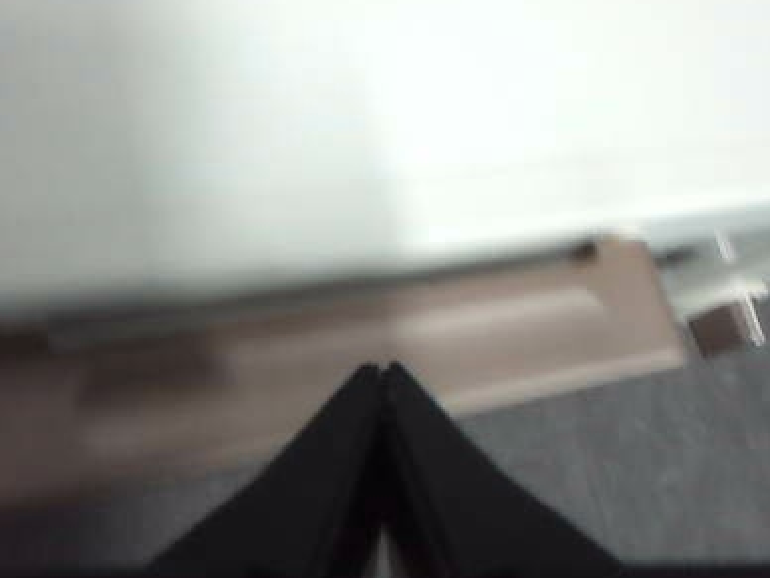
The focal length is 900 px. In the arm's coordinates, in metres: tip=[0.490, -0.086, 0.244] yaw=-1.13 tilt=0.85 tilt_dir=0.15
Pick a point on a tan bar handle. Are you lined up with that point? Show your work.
Tan bar handle: pixel (308, 378)
Spot straight below the gripper: (342, 459)
Offset right in the image ≈ -0.003 m
Offset up in the image ≈ 0.016 m
Image right, in the arm's axes = (cos(yaw), sin(yaw)) = (cos(-1.13), sin(-1.13)) = (0.427, -0.904)
Image up, in the arm's axes = (-sin(yaw), cos(yaw)) = (0.904, 0.427)
Move = offset right · image right + offset up · image up = -0.003 · (0.427, -0.904) + 0.016 · (0.904, 0.427) = (0.013, 0.010) m
New position = tip + move = (0.490, -0.086) + (0.013, 0.010) = (0.503, -0.076) m
Distance to move = √(0.013² + 0.010²) = 0.016 m
Lined up (within 0.02 m)? 0.016 < 0.02, so yes
